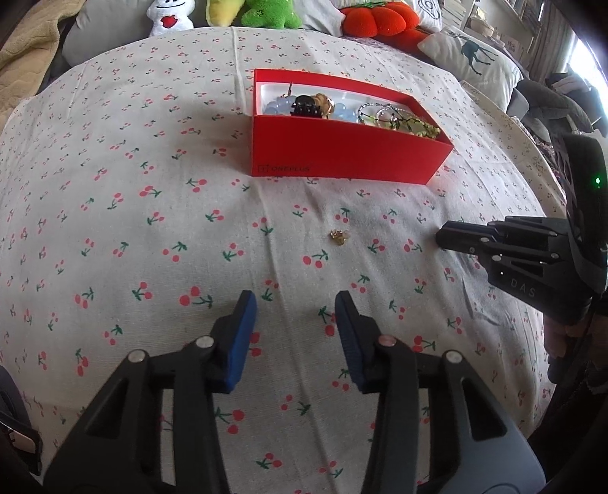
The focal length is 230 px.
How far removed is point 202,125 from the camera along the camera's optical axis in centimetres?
19.0

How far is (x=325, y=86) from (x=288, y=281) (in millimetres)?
190

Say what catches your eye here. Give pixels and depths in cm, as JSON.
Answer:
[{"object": "small gold earring", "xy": [339, 237], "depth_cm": 15.8}, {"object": "red box", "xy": [350, 155], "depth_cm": 17.0}]

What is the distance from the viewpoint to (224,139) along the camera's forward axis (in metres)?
0.186

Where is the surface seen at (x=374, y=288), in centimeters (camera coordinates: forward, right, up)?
(14.2, 5.2, -3.1)

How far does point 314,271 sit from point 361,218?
58 millimetres

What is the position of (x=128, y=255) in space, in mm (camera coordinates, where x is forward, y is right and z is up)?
(118, -102, -10)

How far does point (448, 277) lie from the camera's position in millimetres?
153

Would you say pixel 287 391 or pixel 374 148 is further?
pixel 374 148

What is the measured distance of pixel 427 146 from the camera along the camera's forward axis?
164 millimetres

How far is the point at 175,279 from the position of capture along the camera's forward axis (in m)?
0.119

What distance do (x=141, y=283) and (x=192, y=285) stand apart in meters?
0.032

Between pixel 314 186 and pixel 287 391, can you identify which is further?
pixel 314 186

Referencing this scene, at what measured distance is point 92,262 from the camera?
11.0 centimetres

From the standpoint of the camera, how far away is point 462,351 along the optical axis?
11.7 centimetres

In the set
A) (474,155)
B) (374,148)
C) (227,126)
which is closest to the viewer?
(374,148)

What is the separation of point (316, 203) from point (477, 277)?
156mm

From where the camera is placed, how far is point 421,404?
0.097 metres
